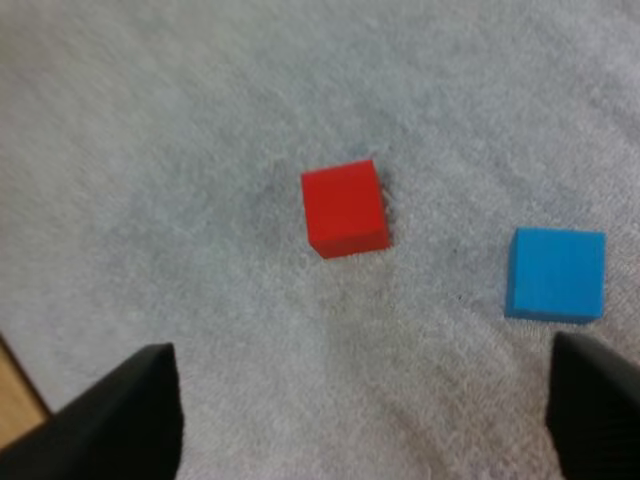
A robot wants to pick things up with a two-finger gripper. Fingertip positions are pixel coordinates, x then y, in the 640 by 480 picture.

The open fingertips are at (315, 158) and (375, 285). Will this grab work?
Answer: Yes

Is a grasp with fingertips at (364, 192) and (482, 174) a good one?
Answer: No

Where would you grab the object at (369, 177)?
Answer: [[295, 228], [408, 206]]

